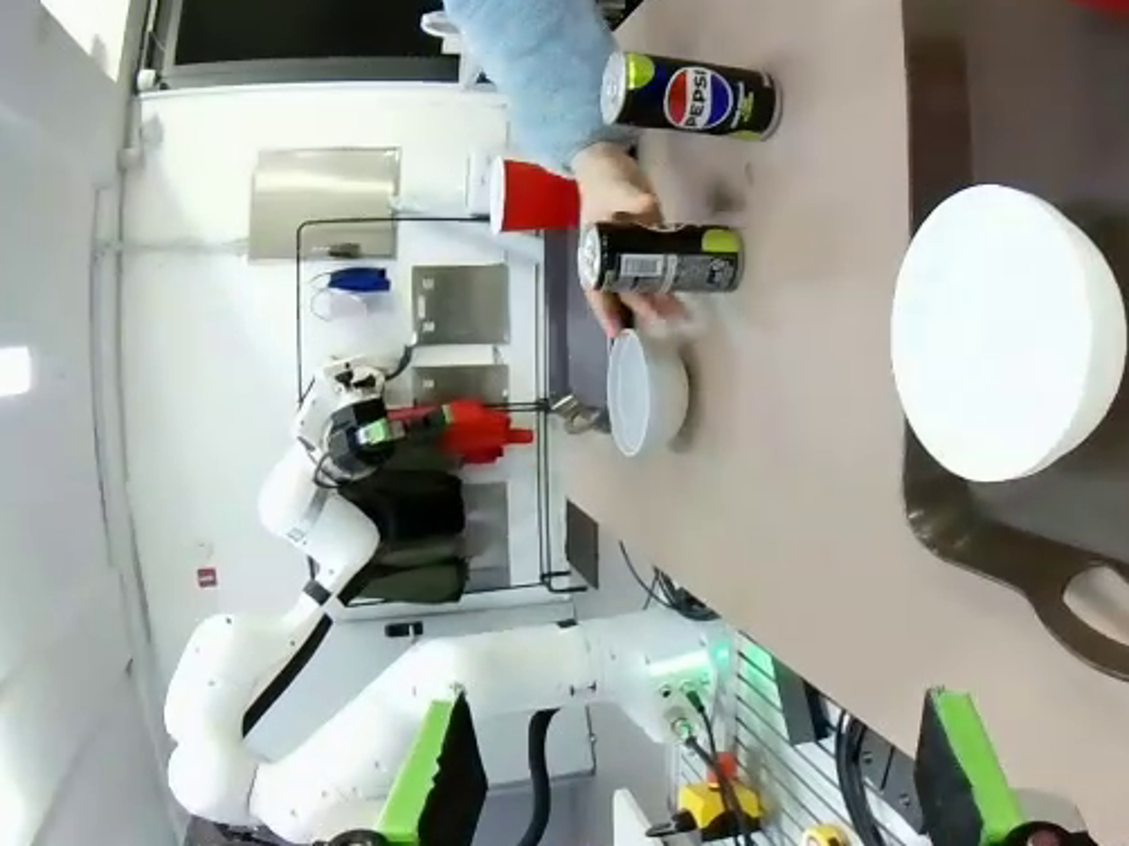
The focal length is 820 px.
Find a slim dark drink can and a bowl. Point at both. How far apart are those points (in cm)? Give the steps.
Slim dark drink can: at (653, 91), depth: about 48.0 cm
Bowl: at (646, 383), depth: about 66.3 cm
Difference in the image plane: about 17.0 cm
Depth difference = 66.3 - 48.0 = 18.3 cm
Straight-line distance = sqrt(difference in the image plane^2 + depth difference^2) = sqrt(17.0^2 + 18.3^2) = 25.0 cm
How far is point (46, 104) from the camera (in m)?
2.29
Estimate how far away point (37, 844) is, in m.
2.08
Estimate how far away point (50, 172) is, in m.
2.45
